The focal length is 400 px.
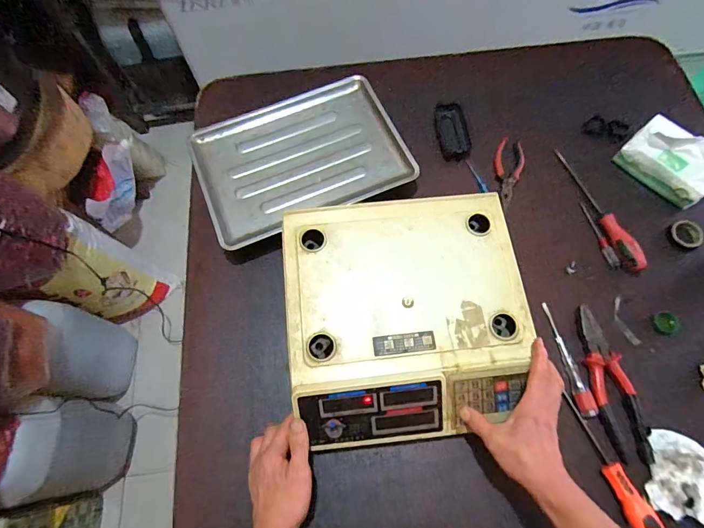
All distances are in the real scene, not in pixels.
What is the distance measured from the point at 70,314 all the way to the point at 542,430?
1.18 metres

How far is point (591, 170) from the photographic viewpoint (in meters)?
0.75

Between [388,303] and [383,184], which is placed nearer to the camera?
[388,303]

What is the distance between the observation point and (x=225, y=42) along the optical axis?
116.3 cm

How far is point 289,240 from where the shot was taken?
0.57 m

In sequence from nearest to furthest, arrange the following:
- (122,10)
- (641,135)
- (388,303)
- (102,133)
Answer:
1. (388,303)
2. (641,135)
3. (102,133)
4. (122,10)

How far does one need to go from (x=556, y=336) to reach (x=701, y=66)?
4.402 ft

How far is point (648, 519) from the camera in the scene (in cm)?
47.8

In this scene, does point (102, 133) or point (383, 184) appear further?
point (102, 133)

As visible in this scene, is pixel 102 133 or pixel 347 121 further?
pixel 102 133

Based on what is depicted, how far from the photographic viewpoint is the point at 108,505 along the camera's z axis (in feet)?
3.79

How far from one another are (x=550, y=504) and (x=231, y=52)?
4.210 feet

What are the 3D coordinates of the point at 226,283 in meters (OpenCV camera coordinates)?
(-0.200, 0.032, 0.647)

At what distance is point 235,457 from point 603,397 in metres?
0.51

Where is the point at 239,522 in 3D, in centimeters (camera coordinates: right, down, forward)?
(-14.5, 33.6, 52.4)

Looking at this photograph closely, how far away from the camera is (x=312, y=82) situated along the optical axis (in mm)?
872

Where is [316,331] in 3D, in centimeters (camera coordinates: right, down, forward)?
(-4.5, 8.7, 52.2)

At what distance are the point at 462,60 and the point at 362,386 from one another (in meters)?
0.70

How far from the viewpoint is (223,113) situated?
844 millimetres

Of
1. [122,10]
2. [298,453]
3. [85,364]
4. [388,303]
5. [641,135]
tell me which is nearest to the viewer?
[298,453]

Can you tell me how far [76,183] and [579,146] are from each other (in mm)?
1337

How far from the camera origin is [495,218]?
0.58 m

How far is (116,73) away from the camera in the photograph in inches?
65.90
